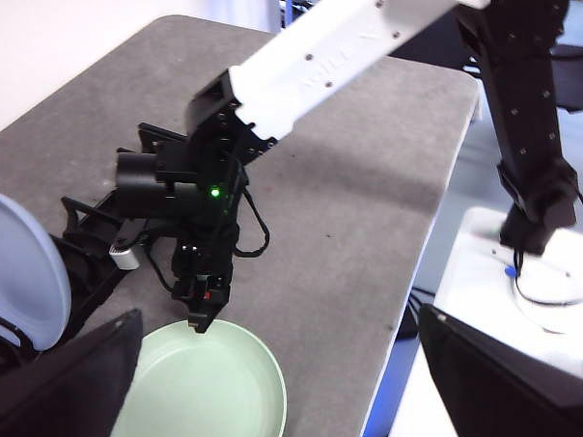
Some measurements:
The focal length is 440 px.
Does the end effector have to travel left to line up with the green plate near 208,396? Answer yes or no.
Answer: Yes.
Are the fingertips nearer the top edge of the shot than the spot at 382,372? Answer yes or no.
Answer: Yes.
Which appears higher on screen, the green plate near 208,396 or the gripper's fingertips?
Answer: The gripper's fingertips.
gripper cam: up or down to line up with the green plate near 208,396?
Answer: down
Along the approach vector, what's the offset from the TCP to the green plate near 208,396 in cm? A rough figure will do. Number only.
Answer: 28
